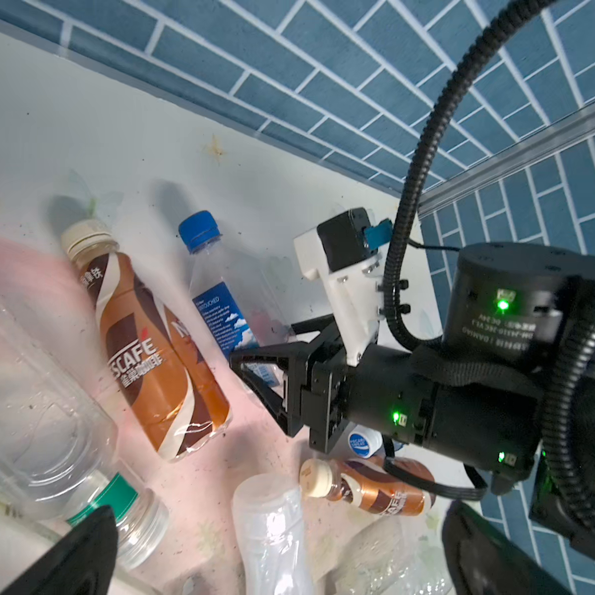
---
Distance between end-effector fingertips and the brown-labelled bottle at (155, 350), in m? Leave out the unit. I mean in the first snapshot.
0.154
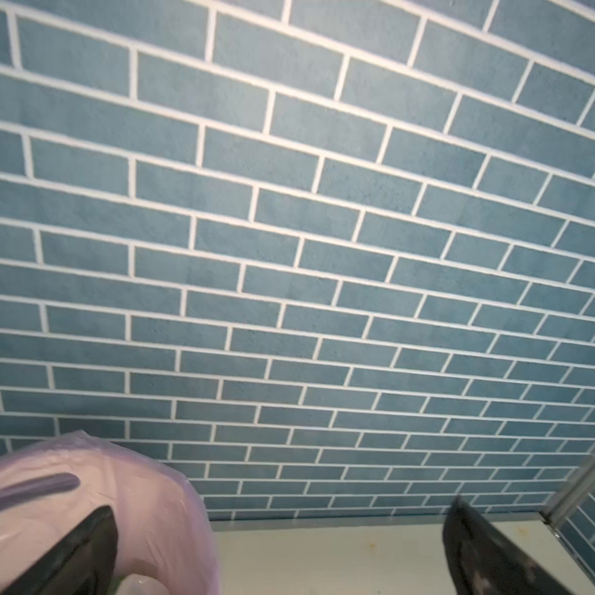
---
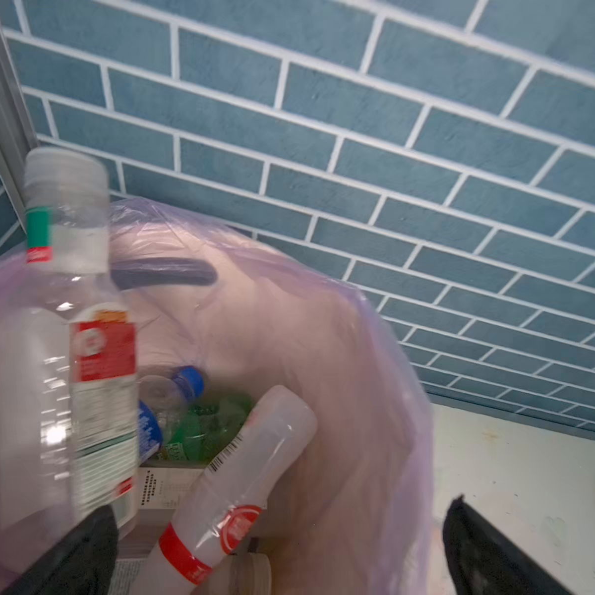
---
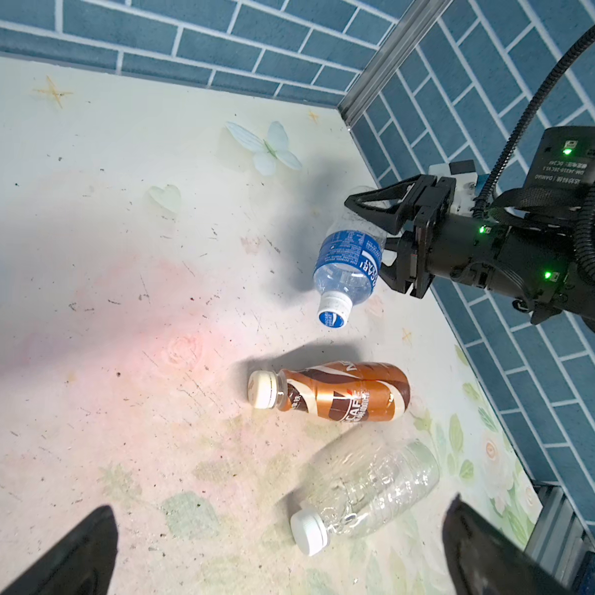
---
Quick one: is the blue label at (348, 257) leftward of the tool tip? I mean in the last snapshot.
No
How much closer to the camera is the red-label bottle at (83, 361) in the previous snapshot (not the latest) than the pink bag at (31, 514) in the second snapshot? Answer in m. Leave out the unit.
0.164
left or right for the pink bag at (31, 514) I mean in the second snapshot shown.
left
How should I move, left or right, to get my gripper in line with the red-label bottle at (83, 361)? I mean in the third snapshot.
left
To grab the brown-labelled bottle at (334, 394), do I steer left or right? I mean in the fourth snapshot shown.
right
